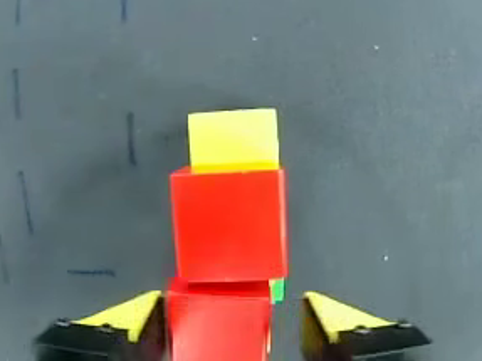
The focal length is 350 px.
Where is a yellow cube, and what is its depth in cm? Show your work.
Location: (227, 140)
Opposite edges: (190, 141), (276, 138)
Size in pixels = √((276 - 190)² + (141 - 138)²) = 86 px
Physical size ≈ 2.9 cm
Depth = focal length · physical size / size in pixels = 350 · 2.9 / 86 = 11.8 cm
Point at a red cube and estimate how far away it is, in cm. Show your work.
Location: (227, 214)
Opposite edges: (173, 226), (284, 222)
Size in pixels = √((284 - 173)² + (226 - 222)²) = 111 px
Physical size ≈ 2.9 cm
Depth = focal length · physical size / size in pixels = 350 · 2.9 / 111 = 9.1 cm
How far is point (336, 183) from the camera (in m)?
0.209
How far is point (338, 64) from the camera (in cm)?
20.3
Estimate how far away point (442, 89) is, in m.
0.203
